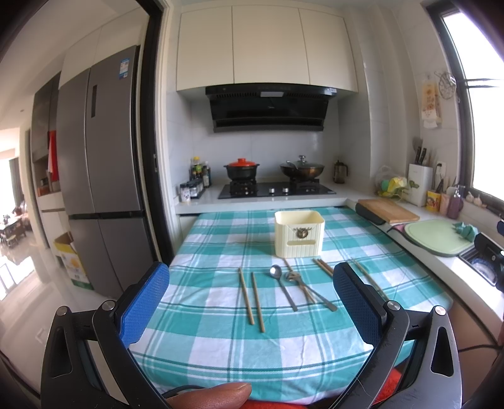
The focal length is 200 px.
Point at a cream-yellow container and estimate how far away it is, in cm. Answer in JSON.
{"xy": [298, 229], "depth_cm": 59.6}
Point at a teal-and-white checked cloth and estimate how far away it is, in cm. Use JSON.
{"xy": [198, 338], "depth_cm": 33.3}
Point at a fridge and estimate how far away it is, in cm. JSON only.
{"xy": [95, 120], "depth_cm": 83.0}
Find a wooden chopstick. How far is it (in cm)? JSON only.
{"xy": [258, 304], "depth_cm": 43.7}
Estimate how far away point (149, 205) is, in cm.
99.2
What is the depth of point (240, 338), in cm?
34.0
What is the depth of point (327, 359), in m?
0.26
